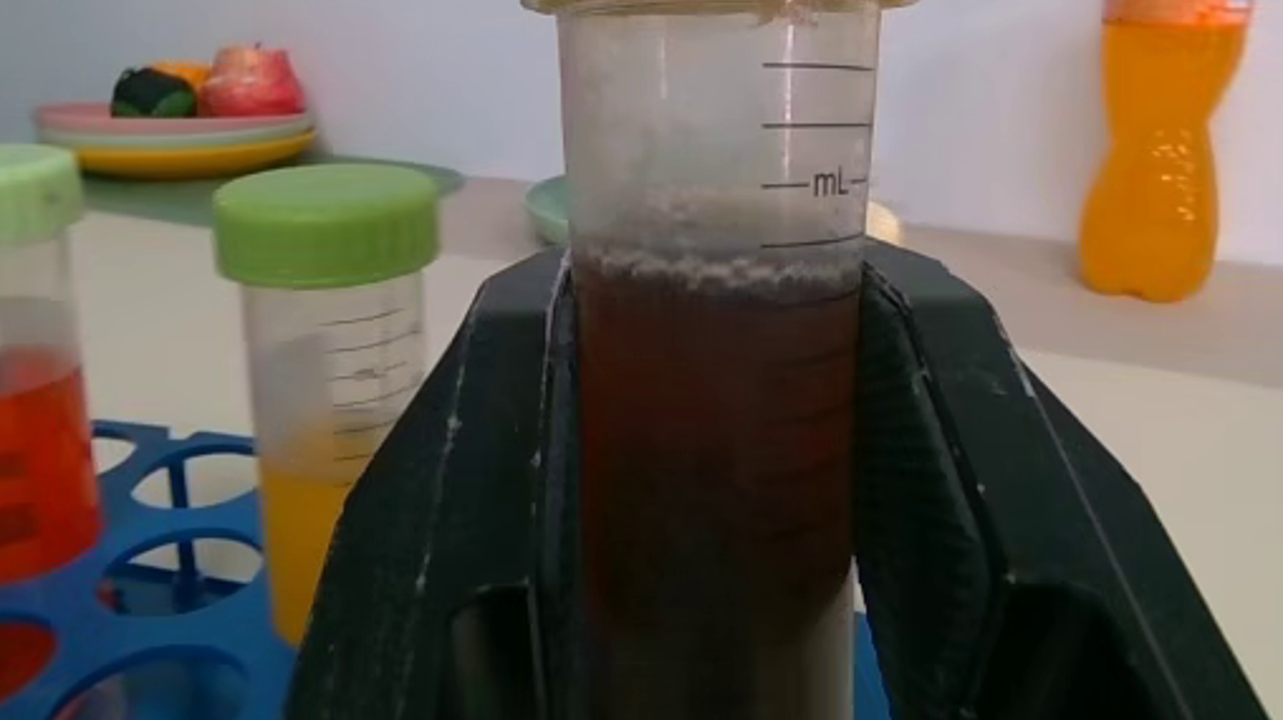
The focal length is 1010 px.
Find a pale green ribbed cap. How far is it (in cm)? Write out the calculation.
Pixel: (309, 226)
Endpoints: (215, 226), (435, 226)
Apparent span = 435 − 215 = 220 px
Actual span ≈ 3.2 cm
Distance = focal length × actual span / apparent span = 1010 × 3.2 / 220 = 14.7 cm
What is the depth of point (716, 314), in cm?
7.6
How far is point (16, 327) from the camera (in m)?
0.170
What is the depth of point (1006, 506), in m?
0.060
